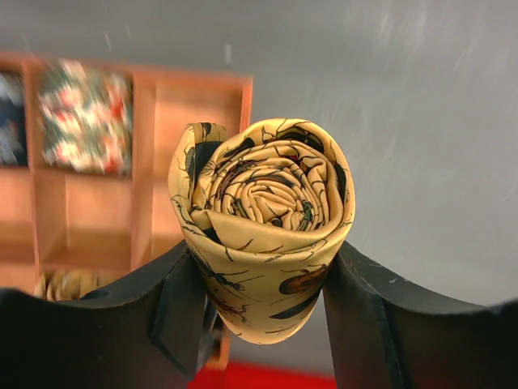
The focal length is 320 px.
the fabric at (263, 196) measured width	5.2 cm
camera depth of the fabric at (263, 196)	11.1 cm
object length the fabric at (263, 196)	9.1 cm
